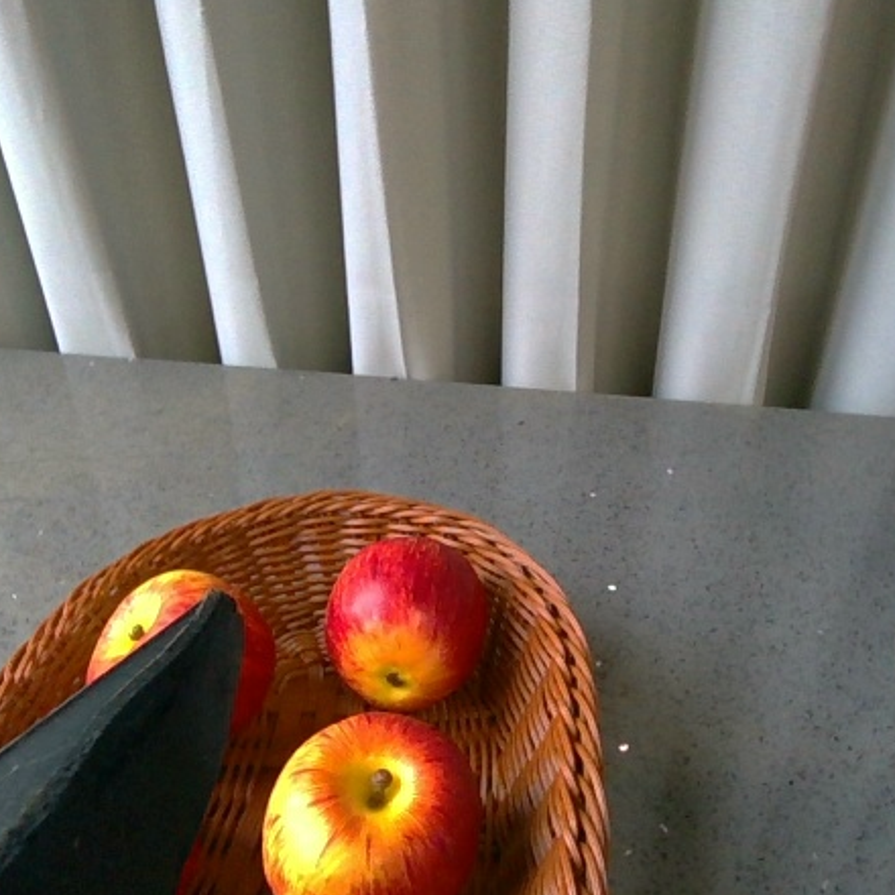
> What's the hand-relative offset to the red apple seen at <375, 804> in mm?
Left by 45 mm; down by 156 mm; forward by 89 mm.
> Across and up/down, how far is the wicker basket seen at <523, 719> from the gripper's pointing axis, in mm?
Right by 6 mm; down by 196 mm.
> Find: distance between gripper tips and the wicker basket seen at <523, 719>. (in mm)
Around 253 mm.
